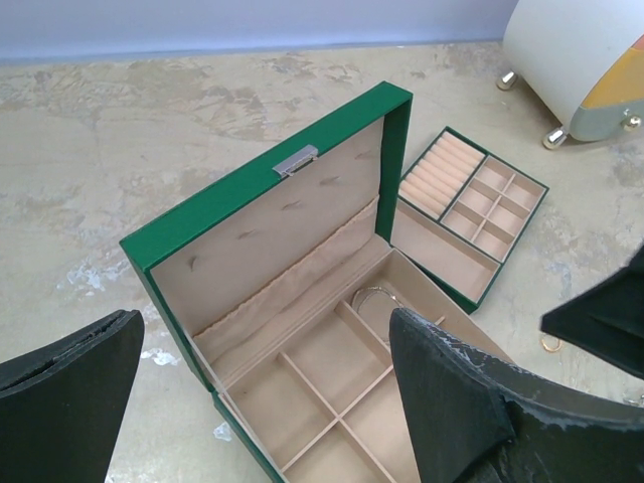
* **pixel (172, 378) depth estimate (centimetres):** 40
* **pixel (179, 117) distance from lens (centimetres):** 57
* **pixel (274, 373) observed depth (centimetres):** 41
* **closer one (pixel (176, 228), pixel (98, 424)):** pixel (98, 424)
* **camera proximity pixel (600, 102) vs pixel (397, 66):** pixel (600, 102)
